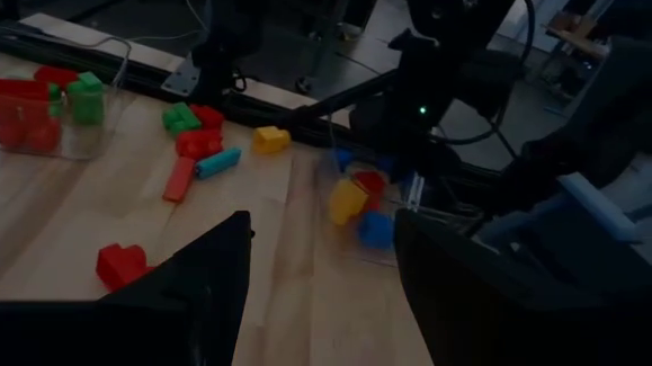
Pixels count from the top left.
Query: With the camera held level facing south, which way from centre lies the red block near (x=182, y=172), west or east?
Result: East.
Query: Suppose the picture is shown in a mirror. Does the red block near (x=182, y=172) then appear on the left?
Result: No.
